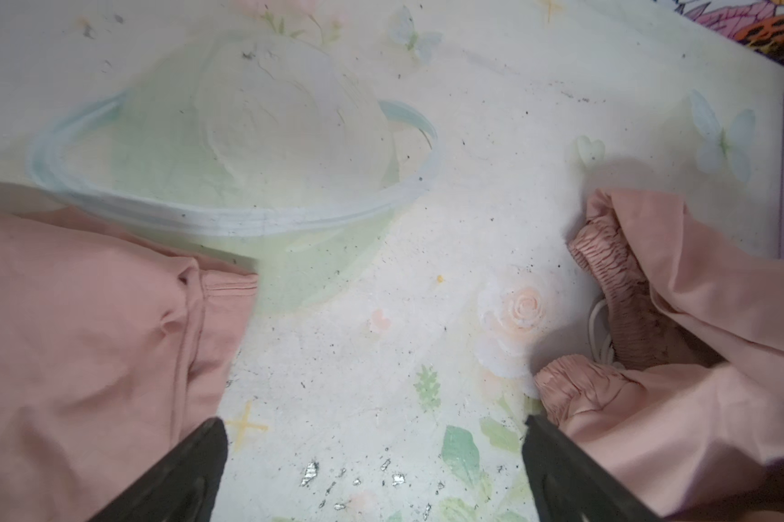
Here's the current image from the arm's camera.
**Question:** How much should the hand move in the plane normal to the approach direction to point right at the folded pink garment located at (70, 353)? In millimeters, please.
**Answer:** 169 mm left, 31 mm down

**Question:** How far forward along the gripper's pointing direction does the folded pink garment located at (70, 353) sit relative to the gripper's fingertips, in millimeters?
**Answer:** Around 72 mm

